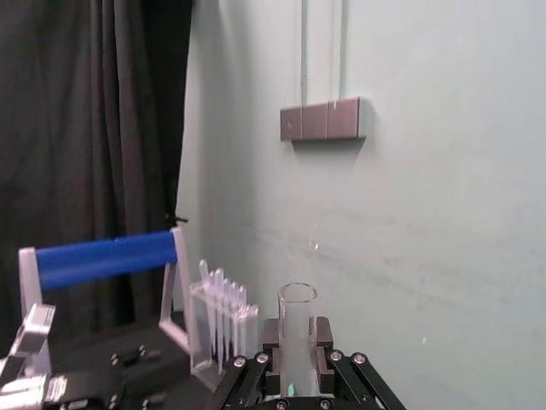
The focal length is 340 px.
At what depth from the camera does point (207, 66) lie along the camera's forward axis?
1.271m

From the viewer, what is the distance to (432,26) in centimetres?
63.2

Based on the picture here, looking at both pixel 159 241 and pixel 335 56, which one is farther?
pixel 335 56

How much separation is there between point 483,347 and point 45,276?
789 millimetres

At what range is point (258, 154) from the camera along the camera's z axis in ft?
3.528

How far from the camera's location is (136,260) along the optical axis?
678 mm

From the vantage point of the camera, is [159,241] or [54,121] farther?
[54,121]

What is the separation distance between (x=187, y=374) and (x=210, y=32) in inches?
44.76

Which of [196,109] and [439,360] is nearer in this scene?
[439,360]

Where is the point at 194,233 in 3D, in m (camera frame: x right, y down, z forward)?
(-0.355, 0.101, 1.468)

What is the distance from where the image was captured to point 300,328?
14.7cm

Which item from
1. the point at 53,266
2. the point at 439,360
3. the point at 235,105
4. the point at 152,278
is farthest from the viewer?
the point at 235,105

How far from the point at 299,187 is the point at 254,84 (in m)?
0.375

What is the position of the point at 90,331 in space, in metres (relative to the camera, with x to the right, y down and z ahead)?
(-0.623, 0.406, 1.113)

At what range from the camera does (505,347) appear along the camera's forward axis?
1.922 feet

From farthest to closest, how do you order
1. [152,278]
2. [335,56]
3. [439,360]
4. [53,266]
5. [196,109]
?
[196,109], [152,278], [335,56], [439,360], [53,266]

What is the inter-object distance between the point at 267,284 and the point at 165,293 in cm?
37.8

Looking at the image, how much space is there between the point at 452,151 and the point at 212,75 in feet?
3.051

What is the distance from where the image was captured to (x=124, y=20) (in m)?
0.952

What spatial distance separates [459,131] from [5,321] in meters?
1.425

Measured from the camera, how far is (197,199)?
4.679 ft

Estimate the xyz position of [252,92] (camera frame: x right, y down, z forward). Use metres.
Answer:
(-0.074, -0.376, 1.071)

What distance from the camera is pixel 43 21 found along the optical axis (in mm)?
1051
